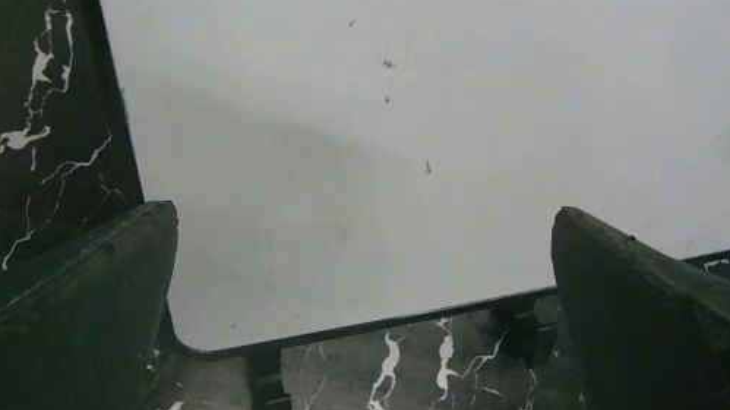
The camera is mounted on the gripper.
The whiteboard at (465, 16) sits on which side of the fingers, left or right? right
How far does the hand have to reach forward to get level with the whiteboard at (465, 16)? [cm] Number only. 8.0
